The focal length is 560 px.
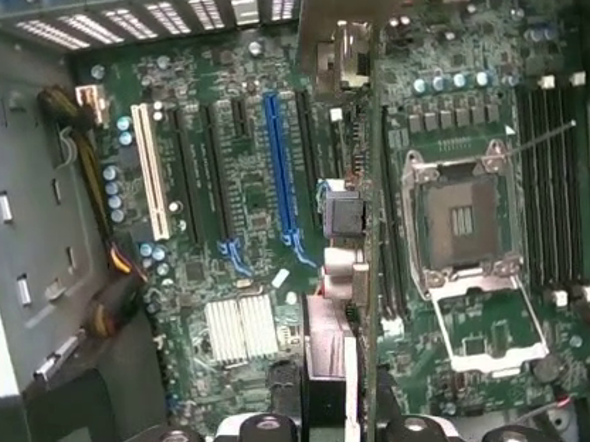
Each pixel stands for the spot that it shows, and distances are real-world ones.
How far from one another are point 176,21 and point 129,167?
10.0cm

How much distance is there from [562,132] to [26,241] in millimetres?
329

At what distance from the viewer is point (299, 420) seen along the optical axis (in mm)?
122

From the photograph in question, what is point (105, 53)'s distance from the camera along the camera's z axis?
1.147 feet

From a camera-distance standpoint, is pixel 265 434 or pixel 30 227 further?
pixel 30 227

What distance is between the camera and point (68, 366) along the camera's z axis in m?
0.267

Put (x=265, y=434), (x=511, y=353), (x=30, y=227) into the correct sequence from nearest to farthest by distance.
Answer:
1. (x=265, y=434)
2. (x=30, y=227)
3. (x=511, y=353)

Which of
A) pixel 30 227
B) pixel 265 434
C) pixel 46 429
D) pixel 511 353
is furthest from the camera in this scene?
pixel 511 353

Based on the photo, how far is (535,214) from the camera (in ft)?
1.236

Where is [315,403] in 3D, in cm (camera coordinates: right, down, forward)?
(0.4, 4.0, 12.1)

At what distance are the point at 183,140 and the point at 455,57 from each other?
0.182 m

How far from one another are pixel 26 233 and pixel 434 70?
0.852 ft

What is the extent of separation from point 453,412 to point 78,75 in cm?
34.1

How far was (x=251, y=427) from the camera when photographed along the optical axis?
0.111 metres

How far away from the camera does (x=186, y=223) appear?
14.42 inches

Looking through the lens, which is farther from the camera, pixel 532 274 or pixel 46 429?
pixel 532 274

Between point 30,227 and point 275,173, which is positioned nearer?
point 30,227

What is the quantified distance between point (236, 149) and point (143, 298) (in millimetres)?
115

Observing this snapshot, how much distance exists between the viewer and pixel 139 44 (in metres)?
0.350

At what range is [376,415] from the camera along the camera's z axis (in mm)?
123

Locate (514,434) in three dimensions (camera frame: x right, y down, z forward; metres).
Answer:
(0.042, 0.041, 0.107)

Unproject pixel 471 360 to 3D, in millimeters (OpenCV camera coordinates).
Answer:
(109, 86, 342)

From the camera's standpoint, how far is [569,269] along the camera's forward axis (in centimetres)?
38.3
